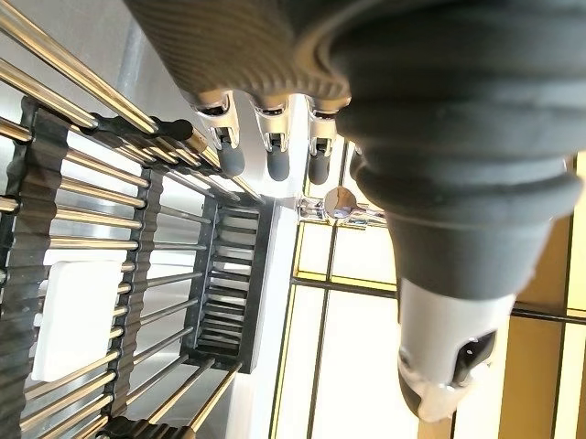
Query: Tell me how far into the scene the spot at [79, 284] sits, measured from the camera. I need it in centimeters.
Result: ~16.4 cm
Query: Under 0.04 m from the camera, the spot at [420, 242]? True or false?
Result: false
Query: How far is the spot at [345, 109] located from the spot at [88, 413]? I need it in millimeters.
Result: ~261 mm
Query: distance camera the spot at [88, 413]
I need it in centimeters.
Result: ~20.2 cm
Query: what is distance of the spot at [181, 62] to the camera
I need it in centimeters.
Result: ~8.1 cm
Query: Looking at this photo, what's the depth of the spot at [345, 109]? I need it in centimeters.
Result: ~6.4 cm
